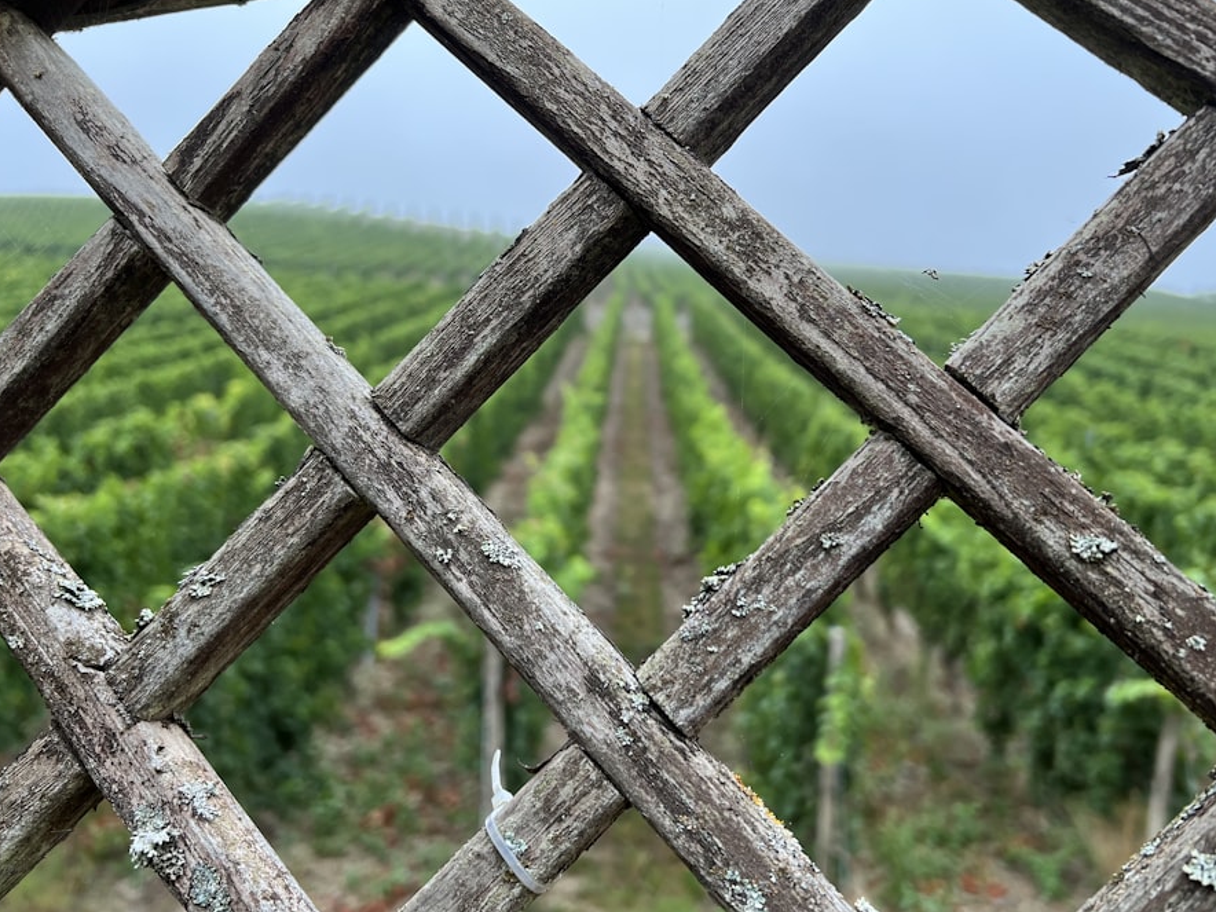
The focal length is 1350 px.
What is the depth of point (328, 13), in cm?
47.8
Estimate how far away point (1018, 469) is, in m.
0.447
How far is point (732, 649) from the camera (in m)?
0.454
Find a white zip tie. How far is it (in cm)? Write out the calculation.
Position in the image: (497, 835)
Opposite edges: (493, 754), (528, 890)
Apparent size = sqrt((528 - 493)**2 + (890 - 754)**2) = 140 px
True size ~ 4.8 cm
Distance from the camera = focal length * true size / apparent size = 1350 * 4.8 / 140 = 46.3 cm
